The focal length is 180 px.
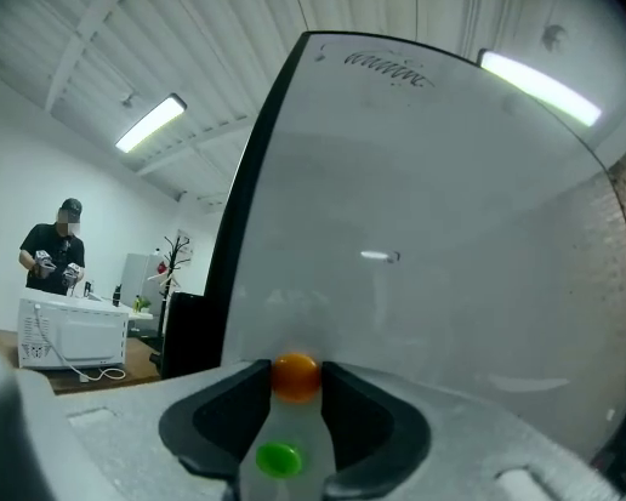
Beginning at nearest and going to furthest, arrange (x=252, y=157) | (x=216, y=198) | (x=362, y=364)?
1. (x=362, y=364)
2. (x=252, y=157)
3. (x=216, y=198)

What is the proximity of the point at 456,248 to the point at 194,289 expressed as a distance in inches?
156.72

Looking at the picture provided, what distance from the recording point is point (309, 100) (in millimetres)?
153

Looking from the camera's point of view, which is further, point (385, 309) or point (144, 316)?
point (144, 316)

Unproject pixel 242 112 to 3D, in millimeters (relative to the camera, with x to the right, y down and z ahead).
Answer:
(-686, -1430, 1577)

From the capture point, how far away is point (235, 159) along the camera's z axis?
222.7cm

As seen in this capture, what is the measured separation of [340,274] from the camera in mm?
101

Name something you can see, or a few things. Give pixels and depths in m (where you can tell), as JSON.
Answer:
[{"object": "whiteboard", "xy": [428, 227], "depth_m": 0.108}, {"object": "green magnet", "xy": [279, 457]}, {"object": "orange magnet", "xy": [295, 375], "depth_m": 0.088}]

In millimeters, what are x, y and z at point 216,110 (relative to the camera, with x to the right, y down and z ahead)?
(-953, -1473, 1526)

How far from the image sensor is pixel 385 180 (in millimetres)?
120

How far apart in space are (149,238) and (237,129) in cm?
220.9

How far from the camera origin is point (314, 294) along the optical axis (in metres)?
0.098

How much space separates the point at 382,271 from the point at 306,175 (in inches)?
3.13

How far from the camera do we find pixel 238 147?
6.657 ft

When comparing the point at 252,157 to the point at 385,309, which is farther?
the point at 252,157

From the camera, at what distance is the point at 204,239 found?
11.233 feet

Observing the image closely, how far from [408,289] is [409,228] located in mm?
37

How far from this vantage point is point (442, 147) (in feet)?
0.429
